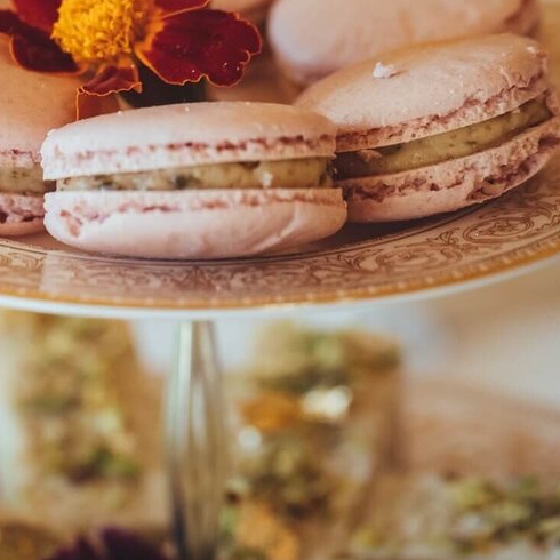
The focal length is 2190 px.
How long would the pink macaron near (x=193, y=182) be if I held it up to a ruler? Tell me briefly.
Approximately 43 millimetres.
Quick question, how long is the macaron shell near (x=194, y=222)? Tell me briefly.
Roughly 45 millimetres.
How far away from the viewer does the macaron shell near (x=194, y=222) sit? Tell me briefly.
Approximately 331 millimetres.
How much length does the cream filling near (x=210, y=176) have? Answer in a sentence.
I'd put the cream filling near (x=210, y=176) at 41 millimetres.
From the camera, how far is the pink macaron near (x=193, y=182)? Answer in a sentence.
The camera is 335 millimetres from the pink macaron near (x=193, y=182).
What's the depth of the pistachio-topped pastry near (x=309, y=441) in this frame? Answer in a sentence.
The depth is 445 millimetres.
